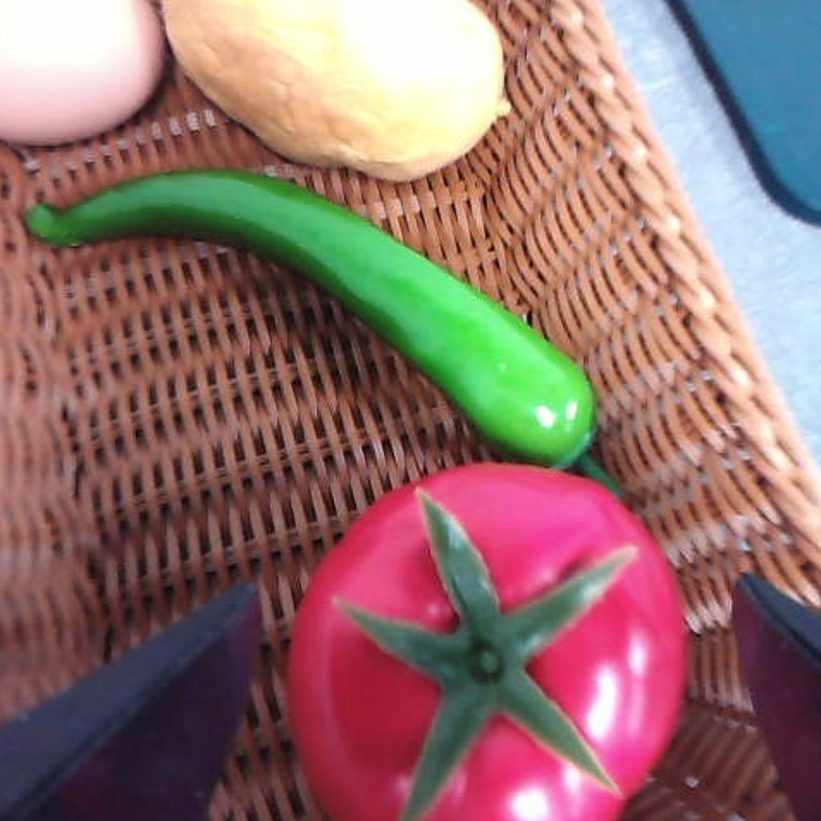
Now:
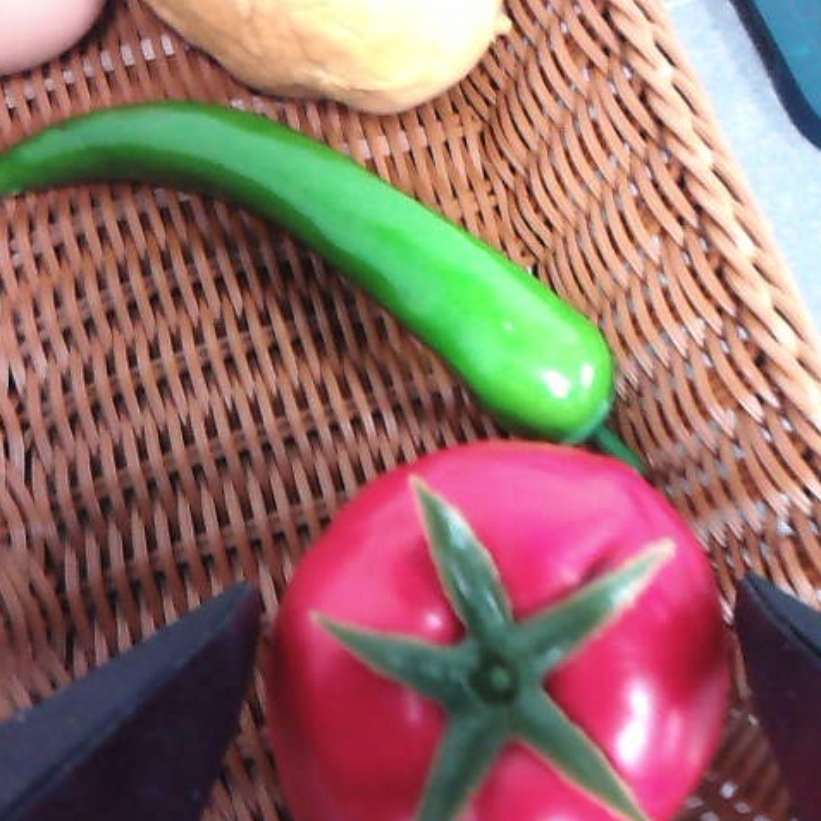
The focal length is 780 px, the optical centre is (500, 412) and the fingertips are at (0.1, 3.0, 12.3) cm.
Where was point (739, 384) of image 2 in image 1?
[703, 419]
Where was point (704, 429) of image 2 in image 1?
[674, 458]
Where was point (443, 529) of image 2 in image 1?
[443, 534]
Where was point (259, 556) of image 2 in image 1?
[278, 566]
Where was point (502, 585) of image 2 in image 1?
[492, 582]
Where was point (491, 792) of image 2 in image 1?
[479, 756]
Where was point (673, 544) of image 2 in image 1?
[637, 551]
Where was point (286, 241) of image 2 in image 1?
[310, 290]
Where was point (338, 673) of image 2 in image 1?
[353, 655]
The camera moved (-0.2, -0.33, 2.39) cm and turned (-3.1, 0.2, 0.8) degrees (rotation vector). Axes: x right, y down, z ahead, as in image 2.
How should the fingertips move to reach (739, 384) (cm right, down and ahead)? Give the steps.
Same point in image 1: (703, 419)
Lens distortion: small
With the camera's turn undone = (703, 419) rotated by (3.1, -0.2, -0.8) degrees = (700, 374)
Disparity in x = 700 - 739 = -39 px
Pixels from centre = 700 - 500 = 200 px
Depth = (focal length * move right - pixels from centre * move ahead) / disparity = (780 * (-0.2) - 200 * 2.39) / (-39) = (-156 - 478) / (-39) = -634 / (-39) = 16.3 cm
Right of the camera = (x - centre x) * depth / focal length = (739 - 500) * 16.3 / 780 = 5.0 cm
Down from the camera = (y - centre y) * depth / focal length = (384 - 412) * 16.3 / 780 = -0.6 cm
Offset = (right, down, depth) - fingertips = (5.0, -0.6, 16.3) - (0.1, 3.0, 12.3) = (4.9, -3.6, 4.0) cm
Is that point where the fingertips would close? no
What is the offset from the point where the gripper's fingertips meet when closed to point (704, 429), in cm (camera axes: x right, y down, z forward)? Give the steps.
Same point in image 1: (674, 458)
Lens distortion: small
With the camera's turn undone = (674, 458) rotated by (3.1, -0.2, -0.8) degrees = (671, 413)
Disparity in x = 671 - 704 = -33 px
Pixels from centre = 671 - 500 = 171 px
Depth = (focal length * move right - pixels from centre * move ahead) / disparity = (780 * (-0.2) - 171 * 2.39) / (-33) = (-156 - 408.69) / (-33) = -564.69 / (-33) = 17.1 cm
Right of the camera = (x - centre x) * depth / focal length = (704 - 500) * 17.1 / 780 = 4.5 cm
Down from the camera = (y - centre y) * depth / focal length = (429 - 412) * 17.1 / 780 = 0.4 cm
Offset = (right, down, depth) - fingertips = (4.5, 0.4, 17.1) - (0.1, 3.0, 12.3) = (4.4, -2.6, 4.8) cm
Is that point where the fingertips would close? no
